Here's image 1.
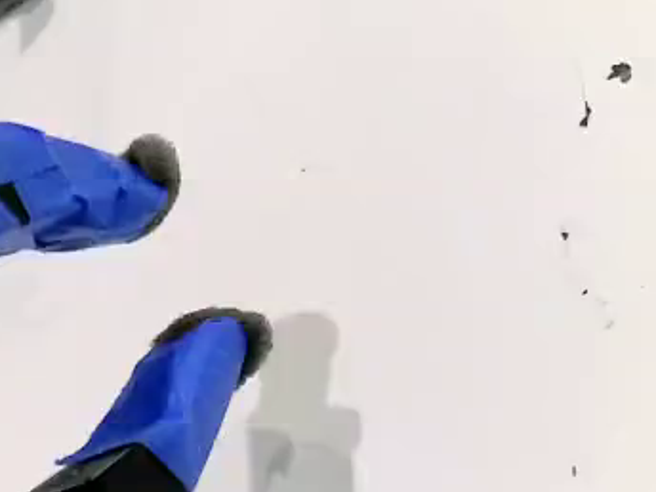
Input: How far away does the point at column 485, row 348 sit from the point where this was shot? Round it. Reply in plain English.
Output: Roughly 6 inches from the viewpoint.
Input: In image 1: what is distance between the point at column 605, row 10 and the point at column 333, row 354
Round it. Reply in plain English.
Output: Around 3 inches, point to point.
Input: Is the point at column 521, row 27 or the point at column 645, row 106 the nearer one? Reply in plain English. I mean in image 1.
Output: The point at column 645, row 106 is nearer the lens.
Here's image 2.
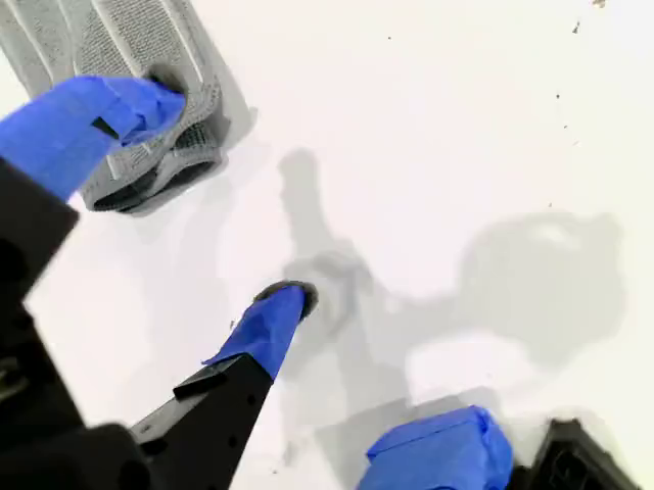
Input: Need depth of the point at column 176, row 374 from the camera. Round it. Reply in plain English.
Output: 8 inches or so.
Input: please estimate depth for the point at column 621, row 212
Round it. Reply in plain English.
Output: 6 inches, roughly.
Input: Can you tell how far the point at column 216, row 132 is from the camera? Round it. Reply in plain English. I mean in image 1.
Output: About 8 inches.
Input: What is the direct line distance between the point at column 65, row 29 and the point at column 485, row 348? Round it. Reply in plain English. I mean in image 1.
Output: That's roughly 8 inches.
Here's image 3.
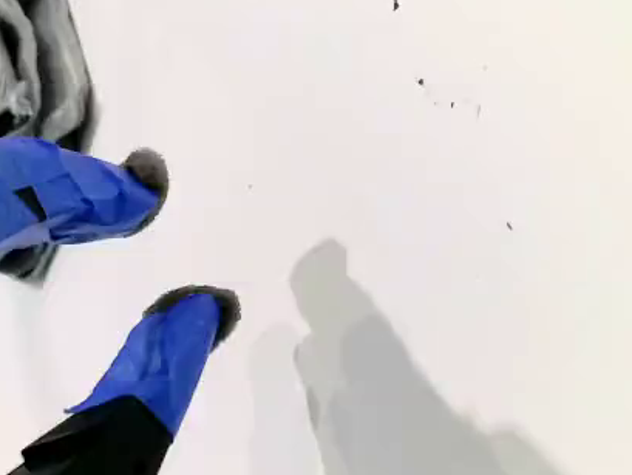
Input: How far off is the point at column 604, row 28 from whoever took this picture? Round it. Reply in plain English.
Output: 4 inches, roughly.
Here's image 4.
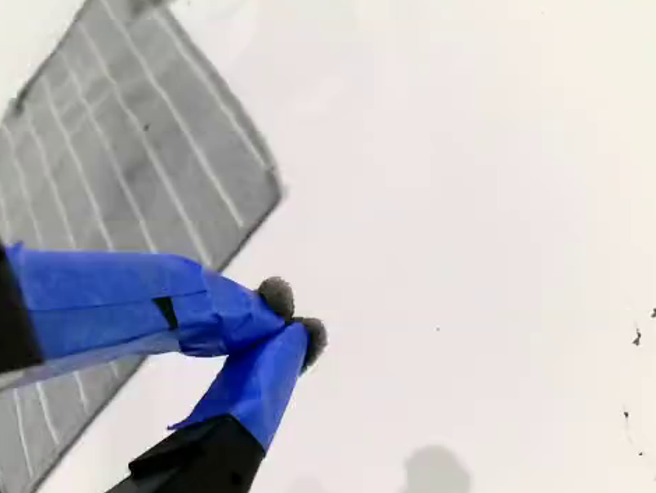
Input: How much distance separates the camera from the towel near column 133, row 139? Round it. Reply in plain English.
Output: Approximately 15 inches.
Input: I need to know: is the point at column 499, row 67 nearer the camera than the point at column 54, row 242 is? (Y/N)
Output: Y
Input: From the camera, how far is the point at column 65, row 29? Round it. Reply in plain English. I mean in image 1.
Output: It's 11 inches away.
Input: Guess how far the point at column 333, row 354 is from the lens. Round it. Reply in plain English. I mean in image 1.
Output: Close to 6 inches.
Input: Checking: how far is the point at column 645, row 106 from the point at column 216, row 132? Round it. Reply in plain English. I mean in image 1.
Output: Just about 4 inches.
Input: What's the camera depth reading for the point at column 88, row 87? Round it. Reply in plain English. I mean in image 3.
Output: About 13 inches.
